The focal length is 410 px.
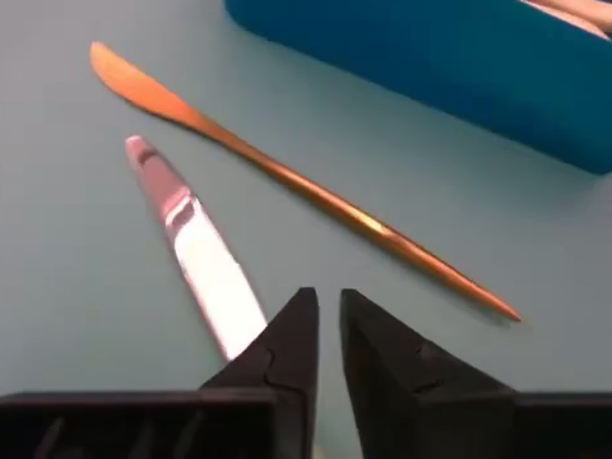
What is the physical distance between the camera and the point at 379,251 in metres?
0.178

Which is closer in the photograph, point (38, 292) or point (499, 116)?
point (38, 292)

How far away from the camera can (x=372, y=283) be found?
0.563 ft

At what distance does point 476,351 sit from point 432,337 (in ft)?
0.067

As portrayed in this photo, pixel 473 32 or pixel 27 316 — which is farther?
pixel 473 32

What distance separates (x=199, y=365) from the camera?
0.140 meters

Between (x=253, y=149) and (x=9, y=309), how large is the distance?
0.348ft

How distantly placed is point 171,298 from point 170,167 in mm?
53

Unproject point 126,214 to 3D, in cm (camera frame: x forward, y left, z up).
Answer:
(15.3, 6.8, 0.5)

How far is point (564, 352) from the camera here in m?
0.186

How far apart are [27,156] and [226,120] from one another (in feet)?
0.258

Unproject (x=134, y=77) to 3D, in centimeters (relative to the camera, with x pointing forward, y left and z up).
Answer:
(17.6, 7.4, 6.6)

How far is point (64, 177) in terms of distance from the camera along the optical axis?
15.1 centimetres

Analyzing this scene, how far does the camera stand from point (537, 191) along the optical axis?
21.9cm

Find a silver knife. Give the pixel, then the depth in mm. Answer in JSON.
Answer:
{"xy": [186, 236], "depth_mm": 155}

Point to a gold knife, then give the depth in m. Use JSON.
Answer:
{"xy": [301, 179], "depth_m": 0.177}

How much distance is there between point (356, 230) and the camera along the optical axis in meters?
0.177

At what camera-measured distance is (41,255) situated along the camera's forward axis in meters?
0.139

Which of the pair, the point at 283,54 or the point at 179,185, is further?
the point at 283,54
